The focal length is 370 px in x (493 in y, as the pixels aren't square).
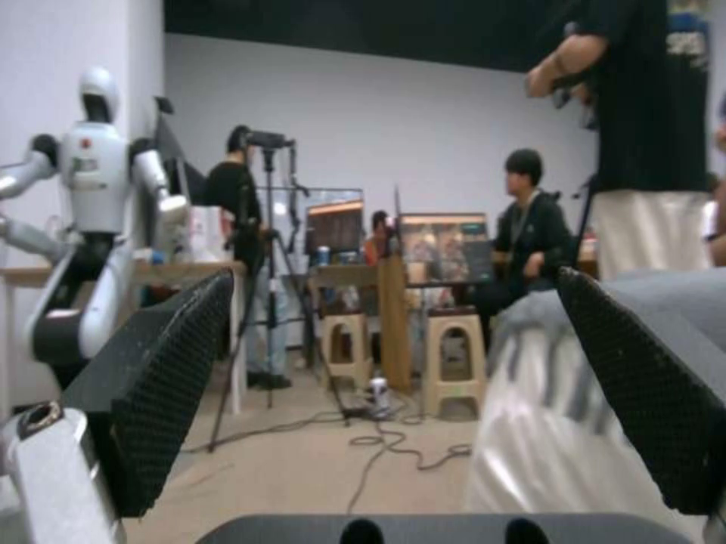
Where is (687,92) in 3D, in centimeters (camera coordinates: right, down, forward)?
(93.3, -39.1, 107.1)

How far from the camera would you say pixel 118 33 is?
6.917 feet

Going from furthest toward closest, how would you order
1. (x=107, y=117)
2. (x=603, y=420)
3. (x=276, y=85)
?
(x=276, y=85) → (x=107, y=117) → (x=603, y=420)

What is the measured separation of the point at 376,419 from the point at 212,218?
124.7 centimetres

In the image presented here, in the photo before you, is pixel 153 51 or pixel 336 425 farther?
pixel 153 51

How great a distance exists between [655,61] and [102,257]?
6.736ft

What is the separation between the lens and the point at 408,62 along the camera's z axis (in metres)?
4.50

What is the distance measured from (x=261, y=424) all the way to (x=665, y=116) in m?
1.92

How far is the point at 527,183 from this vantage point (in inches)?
85.34

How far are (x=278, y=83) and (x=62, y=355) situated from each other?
11.245ft

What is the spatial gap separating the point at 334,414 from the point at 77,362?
1.17m

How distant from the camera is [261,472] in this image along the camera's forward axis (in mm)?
1420

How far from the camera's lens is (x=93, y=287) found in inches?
61.12

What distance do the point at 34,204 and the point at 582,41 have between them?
102.95 inches

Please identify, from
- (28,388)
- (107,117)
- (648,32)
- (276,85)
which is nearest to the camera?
(648,32)

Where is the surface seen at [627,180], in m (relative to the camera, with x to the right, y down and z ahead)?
(0.793, -0.207, 1.115)

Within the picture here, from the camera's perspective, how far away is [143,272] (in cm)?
200.9

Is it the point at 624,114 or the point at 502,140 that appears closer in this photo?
the point at 624,114

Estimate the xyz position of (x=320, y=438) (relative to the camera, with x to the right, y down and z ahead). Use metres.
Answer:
(-0.212, 0.589, 1.739)

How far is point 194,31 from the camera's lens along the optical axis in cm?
408.6

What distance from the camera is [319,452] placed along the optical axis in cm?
157.4

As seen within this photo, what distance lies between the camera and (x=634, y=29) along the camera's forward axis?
43.20 inches

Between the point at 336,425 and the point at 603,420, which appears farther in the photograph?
the point at 336,425
